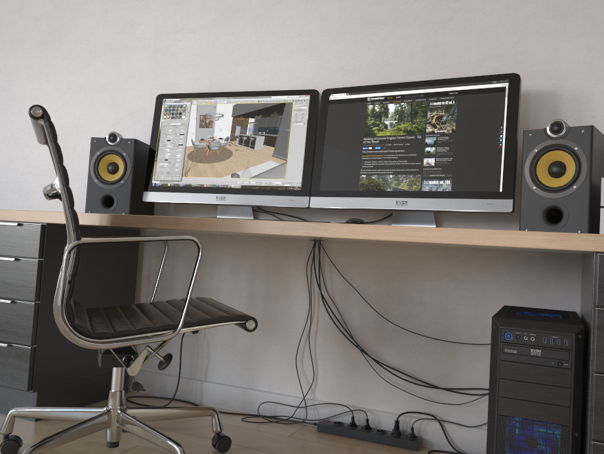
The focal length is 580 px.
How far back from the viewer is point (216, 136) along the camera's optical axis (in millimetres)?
2321

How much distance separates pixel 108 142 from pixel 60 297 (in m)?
1.11

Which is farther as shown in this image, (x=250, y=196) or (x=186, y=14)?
(x=186, y=14)

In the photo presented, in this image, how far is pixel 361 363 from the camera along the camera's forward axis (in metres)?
2.19

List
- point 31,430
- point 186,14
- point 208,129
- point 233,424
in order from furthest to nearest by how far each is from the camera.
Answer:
point 186,14 → point 208,129 → point 233,424 → point 31,430

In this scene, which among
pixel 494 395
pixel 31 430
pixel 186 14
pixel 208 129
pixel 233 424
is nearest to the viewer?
pixel 494 395

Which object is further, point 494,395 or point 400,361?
point 400,361

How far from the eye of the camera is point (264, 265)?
2.37m

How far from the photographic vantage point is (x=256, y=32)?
2454 mm

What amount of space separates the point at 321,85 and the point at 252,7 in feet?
1.61

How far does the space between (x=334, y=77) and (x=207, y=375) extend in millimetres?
1332

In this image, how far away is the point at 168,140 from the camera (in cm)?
239

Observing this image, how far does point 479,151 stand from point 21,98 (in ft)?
7.61

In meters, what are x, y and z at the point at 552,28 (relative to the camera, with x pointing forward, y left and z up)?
(2.00, -0.86, 0.68)

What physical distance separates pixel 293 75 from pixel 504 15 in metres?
0.83

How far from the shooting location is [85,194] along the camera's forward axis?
109 inches

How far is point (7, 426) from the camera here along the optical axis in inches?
68.5

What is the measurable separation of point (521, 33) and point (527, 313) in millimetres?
991

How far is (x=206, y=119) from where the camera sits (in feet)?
7.71

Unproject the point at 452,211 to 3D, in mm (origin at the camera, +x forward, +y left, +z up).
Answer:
(1927, -497, 50)

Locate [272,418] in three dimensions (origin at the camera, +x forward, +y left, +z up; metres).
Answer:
(2.30, 0.12, -0.75)

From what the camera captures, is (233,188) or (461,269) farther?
(233,188)

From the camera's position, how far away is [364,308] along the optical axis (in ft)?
7.22
